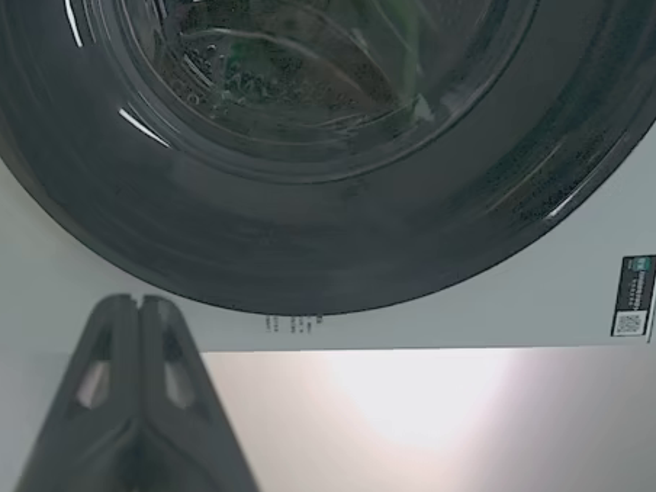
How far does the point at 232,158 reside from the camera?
1.753 feet

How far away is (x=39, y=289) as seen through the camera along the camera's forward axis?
59.1 centimetres

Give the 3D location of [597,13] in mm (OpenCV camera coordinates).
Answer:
(158, -140, 472)

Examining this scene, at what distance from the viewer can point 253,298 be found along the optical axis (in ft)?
1.77

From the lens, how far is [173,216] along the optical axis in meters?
0.53

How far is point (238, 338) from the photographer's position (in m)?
0.57

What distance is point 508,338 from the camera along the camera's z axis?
57.6 centimetres

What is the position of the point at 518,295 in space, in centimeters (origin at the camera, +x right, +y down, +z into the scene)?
(13.4, 3.6, 56.4)

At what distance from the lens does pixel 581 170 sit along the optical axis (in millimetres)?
493

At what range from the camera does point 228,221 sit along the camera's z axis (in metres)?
0.53

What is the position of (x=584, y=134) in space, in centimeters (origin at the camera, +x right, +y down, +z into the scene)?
(15.6, -7.0, 49.5)

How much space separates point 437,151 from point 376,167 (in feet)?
0.14

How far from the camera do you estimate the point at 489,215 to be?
521 mm
